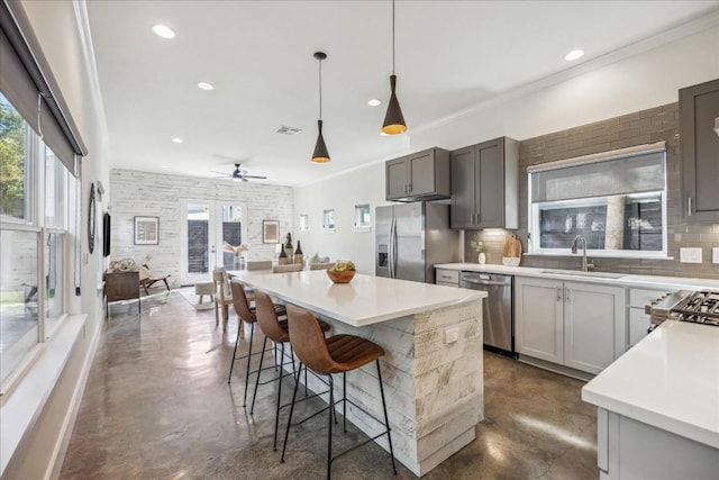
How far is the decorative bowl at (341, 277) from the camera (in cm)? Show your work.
Edges: (327, 274), (355, 274)
True size ≈ 23.1 cm
Size in pixels = 355 - 327 = 28 px
Focal length ≈ 330 px
Distance = focal length * true size / size in pixels = 330 * 23.1 / 28 = 272.3 cm
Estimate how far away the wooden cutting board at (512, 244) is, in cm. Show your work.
Edges: (512, 233), (512, 258)
True size ≈ 28.6 cm
Size in pixels = 258 - 233 = 25 px
Distance = focal length * true size / size in pixels = 330 * 28.6 / 25 = 377.5 cm
